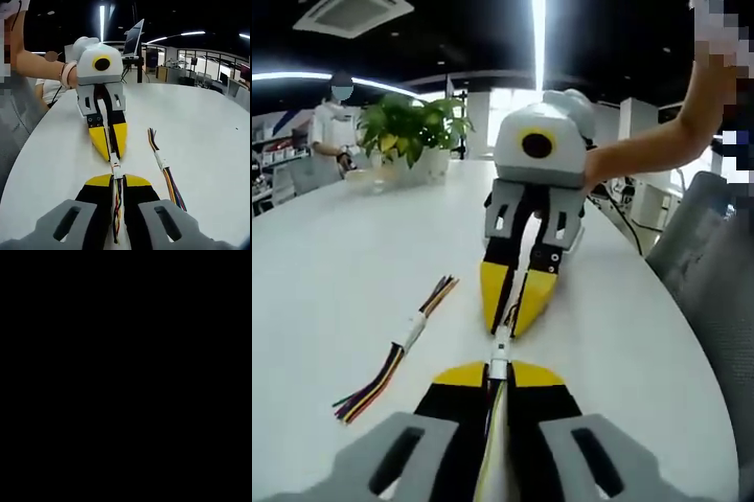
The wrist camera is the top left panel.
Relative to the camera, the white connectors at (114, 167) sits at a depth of 13.3 centimetres.
